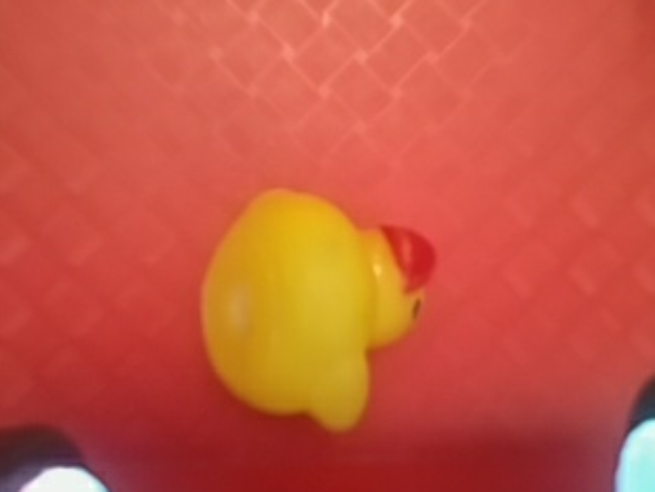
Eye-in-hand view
the yellow duck_width:
1.1 inches
camera depth of the yellow duck:
3.6 inches
